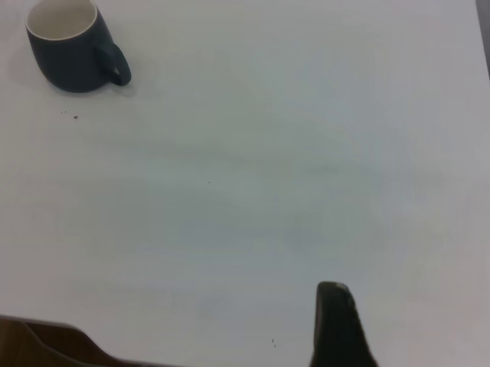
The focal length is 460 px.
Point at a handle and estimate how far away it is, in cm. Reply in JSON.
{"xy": [109, 56], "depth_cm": 53.9}
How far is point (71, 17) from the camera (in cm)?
53.3
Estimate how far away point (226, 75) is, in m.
0.60
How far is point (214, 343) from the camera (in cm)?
44.1
